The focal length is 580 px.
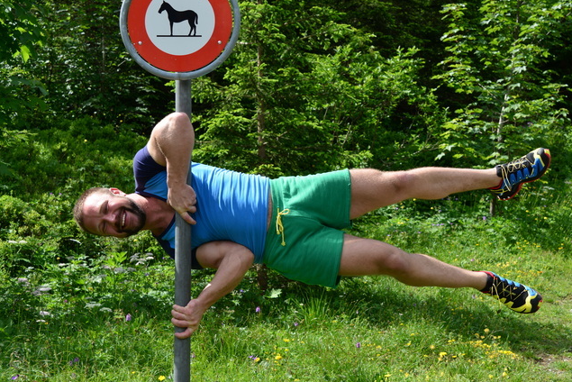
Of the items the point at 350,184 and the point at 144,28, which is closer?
the point at 144,28

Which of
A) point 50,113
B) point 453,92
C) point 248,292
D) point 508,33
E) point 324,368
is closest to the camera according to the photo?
point 324,368

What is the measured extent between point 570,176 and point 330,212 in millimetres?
8791

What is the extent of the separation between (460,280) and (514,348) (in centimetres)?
158

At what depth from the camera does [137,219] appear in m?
3.35

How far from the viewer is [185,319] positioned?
2634 mm

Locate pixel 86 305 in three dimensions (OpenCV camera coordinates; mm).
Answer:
(-1691, 976, 4965)

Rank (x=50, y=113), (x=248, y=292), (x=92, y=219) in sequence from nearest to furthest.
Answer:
(x=92, y=219) < (x=248, y=292) < (x=50, y=113)

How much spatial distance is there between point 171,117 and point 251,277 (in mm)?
3609

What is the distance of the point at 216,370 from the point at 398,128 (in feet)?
34.5

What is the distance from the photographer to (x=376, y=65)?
853 centimetres

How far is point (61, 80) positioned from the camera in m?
11.2

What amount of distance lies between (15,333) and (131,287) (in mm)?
1276

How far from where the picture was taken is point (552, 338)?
16.4ft

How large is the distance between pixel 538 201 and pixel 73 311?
711cm

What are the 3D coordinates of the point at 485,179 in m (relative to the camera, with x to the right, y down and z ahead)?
(1.30, -0.07, 3.72)

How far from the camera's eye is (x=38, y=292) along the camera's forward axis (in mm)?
5351

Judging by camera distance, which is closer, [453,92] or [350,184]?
[350,184]

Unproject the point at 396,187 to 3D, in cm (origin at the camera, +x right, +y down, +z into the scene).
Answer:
(69, -2, 357)

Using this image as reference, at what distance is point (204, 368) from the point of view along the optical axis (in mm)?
4125

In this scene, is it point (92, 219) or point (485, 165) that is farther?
point (485, 165)

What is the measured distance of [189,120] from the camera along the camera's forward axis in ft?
8.57

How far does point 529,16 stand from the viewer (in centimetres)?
879
